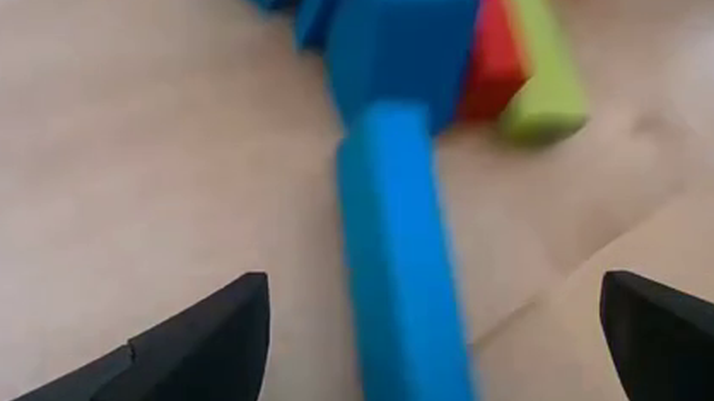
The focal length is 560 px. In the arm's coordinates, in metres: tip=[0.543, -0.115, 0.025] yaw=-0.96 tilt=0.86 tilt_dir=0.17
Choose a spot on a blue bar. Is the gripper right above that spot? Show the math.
Blue bar: at (409, 302)
Spot straight below the gripper: (428, 302)
Gap right in the image: about -0.004 m
Gap up in the image: about -0.001 m
Image right, in the arm's axes = (cos(yaw), sin(yaw)) = (cos(-0.96), sin(-0.96)) = (0.574, -0.819)
Image up, in the arm's axes = (-sin(yaw), cos(yaw)) = (0.819, 0.574)
Move = gap right * image right + gap up * image up = -0.004 * (0.574, -0.819) + (-0.001) * (0.819, 0.574) = (-0.003, 0.003) m
Goal = tip + move = (0.543, -0.115) + (-0.003, 0.003) = (0.540, -0.112) m
Length of the move = sqrt((-0.003)^2 + 0.003^2) = 0.004 m
Lined up (within 0.02 m)? 0.004 < 0.02, so yes
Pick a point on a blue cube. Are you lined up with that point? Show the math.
Blue cube: at (392, 12)
Spot straight below the gripper: (428, 302)
Gap right in the image: about -0.012 m
Gap up in the image: about 0.061 m
Image right, in the arm's axes = (cos(yaw), sin(yaw)) = (cos(-0.96), sin(-0.96)) = (0.574, -0.819)
Image up, in the arm's axes = (-sin(yaw), cos(yaw)) = (0.819, 0.574)
Move = gap right * image right + gap up * image up = -0.012 * (0.574, -0.819) + 0.061 * (0.819, 0.574) = (0.043, 0.045) m
Goal = tip + move = (0.543, -0.115) + (0.043, 0.045) = (0.586, -0.070) m
Length of the move = sqrt(0.043^2 + 0.045^2) = 0.062 m
Lined up (within 0.02 m)? 0.062 >= 0.02, so no
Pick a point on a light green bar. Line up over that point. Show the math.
Light green bar: at (537, 36)
Spot straight below the gripper: (428, 302)
Gap right in the image: about 0.041 m
Gap up in the image: about 0.083 m
Image right, in the arm's axes = (cos(yaw), sin(yaw)) = (cos(-0.96), sin(-0.96)) = (0.574, -0.819)
Image up, in the arm's axes = (-sin(yaw), cos(yaw)) = (0.819, 0.574)
Move = gap right * image right + gap up * image up = 0.041 * (0.574, -0.819) + 0.083 * (0.819, 0.574) = (0.092, 0.014) m
Goal = tip + move = (0.543, -0.115) + (0.092, 0.014) = (0.635, -0.101) m
Length of the move = sqrt(0.092^2 + 0.014^2) = 0.093 m
Lined up to begin with (within 0.02 m)? 0.093 >= 0.02, so no
